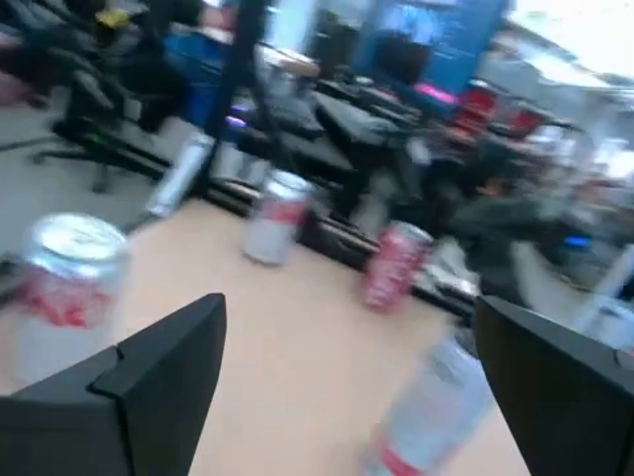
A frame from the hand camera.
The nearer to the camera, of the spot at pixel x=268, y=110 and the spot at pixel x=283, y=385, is the spot at pixel x=283, y=385.
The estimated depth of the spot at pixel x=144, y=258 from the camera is 51.7 cm.
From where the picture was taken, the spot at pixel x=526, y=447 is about 8.4 cm away.
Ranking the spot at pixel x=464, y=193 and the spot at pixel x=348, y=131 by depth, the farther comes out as the spot at pixel x=348, y=131.
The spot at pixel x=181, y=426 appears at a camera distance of 7.9 cm.
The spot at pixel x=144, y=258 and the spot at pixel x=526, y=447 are 50.0 cm apart.
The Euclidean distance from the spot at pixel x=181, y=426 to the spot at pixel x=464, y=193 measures 57.2 cm.
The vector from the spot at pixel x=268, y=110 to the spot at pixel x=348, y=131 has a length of 47.8 cm.
